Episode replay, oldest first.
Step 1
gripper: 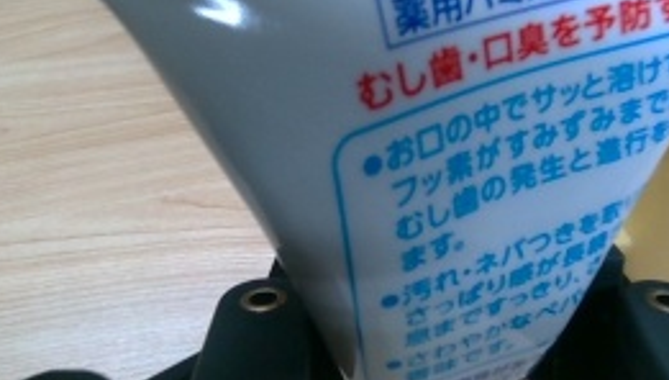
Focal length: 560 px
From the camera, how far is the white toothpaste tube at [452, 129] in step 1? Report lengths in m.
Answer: 0.048
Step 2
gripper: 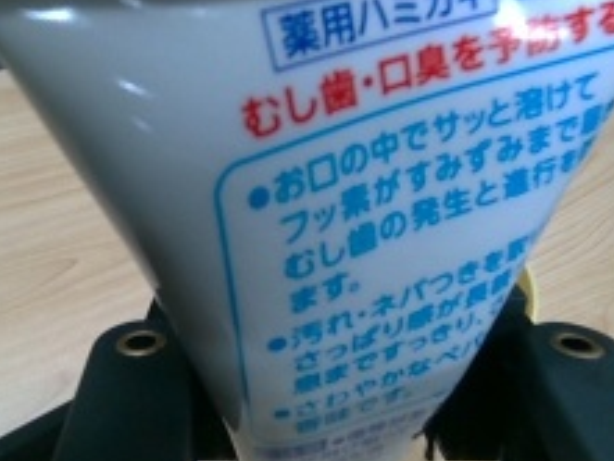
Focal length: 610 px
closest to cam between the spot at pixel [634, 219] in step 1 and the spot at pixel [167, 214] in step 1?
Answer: spot at pixel [634, 219] in step 1
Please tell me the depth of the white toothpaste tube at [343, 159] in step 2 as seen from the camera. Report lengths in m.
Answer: 0.049
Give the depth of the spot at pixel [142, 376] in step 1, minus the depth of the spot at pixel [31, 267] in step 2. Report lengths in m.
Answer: -0.102
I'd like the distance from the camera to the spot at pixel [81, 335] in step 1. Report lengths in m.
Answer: 0.213
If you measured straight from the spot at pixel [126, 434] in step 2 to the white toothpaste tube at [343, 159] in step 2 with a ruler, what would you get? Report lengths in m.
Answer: 0.036
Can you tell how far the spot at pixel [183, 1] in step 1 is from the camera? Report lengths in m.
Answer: 0.042
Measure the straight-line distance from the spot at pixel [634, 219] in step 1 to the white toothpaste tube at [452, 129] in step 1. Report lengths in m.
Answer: 0.197
